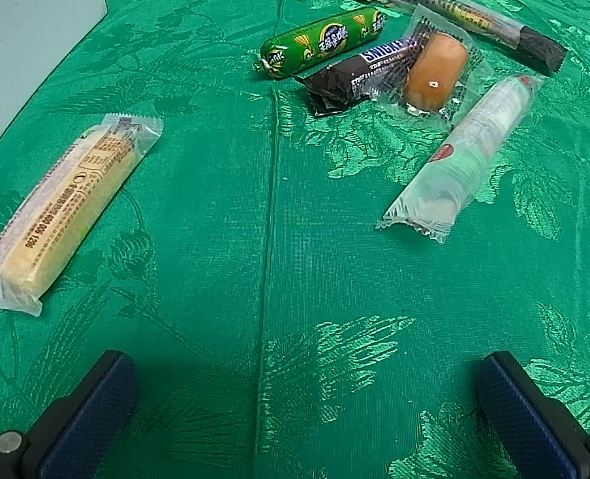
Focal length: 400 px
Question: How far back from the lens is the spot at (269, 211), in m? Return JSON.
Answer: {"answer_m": 0.153}

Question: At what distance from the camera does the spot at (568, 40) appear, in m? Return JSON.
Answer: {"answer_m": 0.274}

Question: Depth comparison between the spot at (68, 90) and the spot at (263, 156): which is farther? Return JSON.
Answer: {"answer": "spot at (68, 90)"}

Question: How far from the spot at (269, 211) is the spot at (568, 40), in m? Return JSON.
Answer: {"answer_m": 0.335}

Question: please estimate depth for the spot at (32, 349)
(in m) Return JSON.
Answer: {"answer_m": 0.118}

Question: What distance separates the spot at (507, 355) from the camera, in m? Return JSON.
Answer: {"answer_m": 0.101}

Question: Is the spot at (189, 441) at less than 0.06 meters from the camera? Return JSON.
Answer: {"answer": false}

